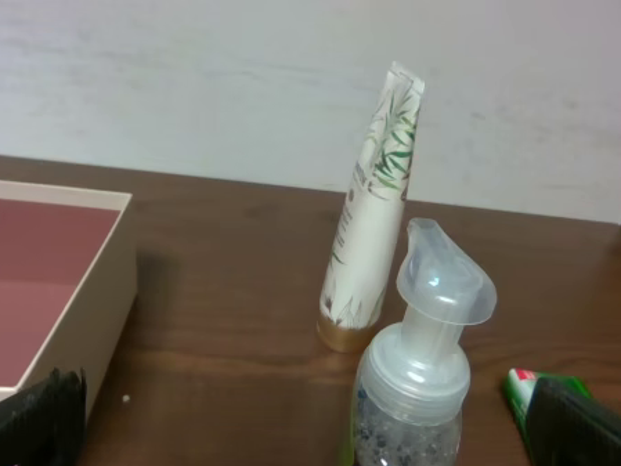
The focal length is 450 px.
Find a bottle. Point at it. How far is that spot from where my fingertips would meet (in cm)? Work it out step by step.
Where the fingertips would meet: at (303, 411), depth ≈ 9.5 cm
Bottle: at (414, 375), depth ≈ 16.6 cm
Forward = object depth - fingertip depth = 16.6 - 9.5 = 7.1 cm
Right of the fingertips ≈ 4.1 cm
Down from the fingertips ≈ 1.3 cm
Total distance = sqrt(forward^2 + right^2 + down^2) = sqrt(7.1^2 + 4.1^2 + 1.3^2) = 8.3 cm
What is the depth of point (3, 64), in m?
0.520
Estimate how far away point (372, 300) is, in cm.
33.2
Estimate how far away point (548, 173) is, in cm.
62.9
